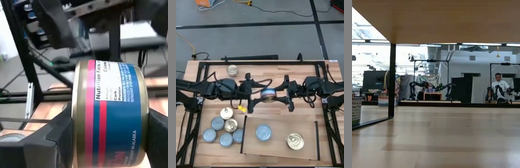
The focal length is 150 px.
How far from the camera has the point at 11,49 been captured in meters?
4.394

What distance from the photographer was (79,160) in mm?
86

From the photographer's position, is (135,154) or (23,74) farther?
(23,74)

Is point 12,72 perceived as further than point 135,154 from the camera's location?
Yes

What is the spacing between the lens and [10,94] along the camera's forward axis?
789 mm

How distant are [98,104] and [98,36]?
41.63 inches

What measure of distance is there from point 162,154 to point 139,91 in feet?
0.118

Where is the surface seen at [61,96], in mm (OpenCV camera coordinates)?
(-102, 60, 712)

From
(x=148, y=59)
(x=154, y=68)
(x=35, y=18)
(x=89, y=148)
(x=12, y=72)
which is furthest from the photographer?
(x=12, y=72)

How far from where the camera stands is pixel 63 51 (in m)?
1.137

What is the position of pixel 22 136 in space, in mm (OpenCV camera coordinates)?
(-102, 86, 255)

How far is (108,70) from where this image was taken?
0.099 meters

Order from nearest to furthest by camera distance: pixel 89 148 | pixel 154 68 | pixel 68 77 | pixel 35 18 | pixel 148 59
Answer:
pixel 89 148, pixel 35 18, pixel 68 77, pixel 154 68, pixel 148 59

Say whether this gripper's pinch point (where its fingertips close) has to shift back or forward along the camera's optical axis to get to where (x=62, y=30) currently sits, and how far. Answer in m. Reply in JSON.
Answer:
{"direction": "forward", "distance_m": 0.057}

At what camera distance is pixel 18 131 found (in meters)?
0.362

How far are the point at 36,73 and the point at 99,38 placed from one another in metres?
0.559

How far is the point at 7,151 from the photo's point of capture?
0.036m

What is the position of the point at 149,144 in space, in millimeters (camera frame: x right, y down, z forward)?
(37, 35, 83)

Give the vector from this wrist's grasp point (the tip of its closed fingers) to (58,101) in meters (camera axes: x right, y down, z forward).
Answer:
(-0.134, 0.062, 0.603)

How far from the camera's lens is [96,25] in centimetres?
20.2

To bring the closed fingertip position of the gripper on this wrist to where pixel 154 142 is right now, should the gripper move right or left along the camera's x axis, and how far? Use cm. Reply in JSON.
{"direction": "right", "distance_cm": 2.0}

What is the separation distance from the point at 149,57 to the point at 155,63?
35.2cm

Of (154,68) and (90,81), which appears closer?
(90,81)

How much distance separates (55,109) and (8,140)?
41.2 cm

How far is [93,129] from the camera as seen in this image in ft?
0.272

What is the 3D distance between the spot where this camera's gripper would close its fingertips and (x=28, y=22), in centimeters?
13.8
